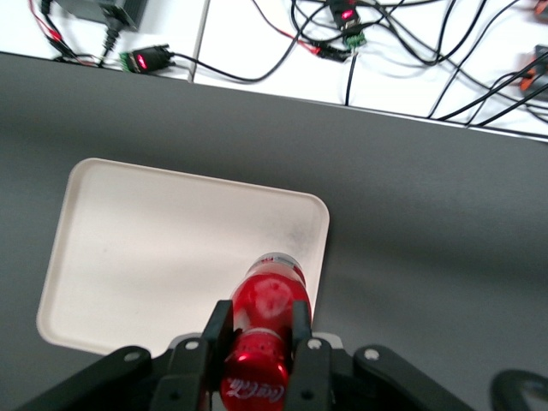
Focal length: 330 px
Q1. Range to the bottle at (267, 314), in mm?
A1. about 150 mm

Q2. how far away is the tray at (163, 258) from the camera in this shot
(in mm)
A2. about 467 mm

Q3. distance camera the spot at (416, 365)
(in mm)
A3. about 433 mm

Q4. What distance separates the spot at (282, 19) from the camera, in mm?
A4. about 498 mm

